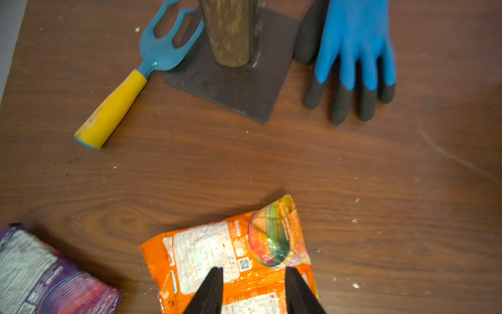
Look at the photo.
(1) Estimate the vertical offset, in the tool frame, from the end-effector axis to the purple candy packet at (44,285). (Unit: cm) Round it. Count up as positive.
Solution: -9
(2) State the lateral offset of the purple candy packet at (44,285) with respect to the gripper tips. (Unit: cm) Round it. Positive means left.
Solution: 21
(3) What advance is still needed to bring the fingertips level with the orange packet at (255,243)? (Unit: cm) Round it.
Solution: 7
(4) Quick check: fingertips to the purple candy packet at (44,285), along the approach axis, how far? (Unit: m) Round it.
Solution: 0.05
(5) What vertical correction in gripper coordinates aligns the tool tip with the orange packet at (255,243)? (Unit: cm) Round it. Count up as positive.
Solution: -6
